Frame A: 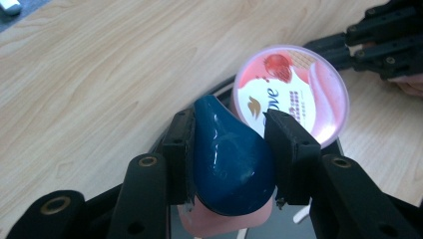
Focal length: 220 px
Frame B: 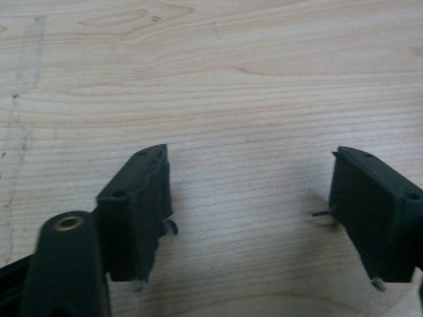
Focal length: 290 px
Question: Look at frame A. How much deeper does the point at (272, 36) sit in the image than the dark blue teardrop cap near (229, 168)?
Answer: Just about 19.1 cm.

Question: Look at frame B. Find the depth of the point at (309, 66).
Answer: Its depth is about 13.7 cm.

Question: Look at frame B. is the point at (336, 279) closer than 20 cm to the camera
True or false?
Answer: True.

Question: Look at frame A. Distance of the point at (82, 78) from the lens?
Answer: Estimated at 25.2 cm.

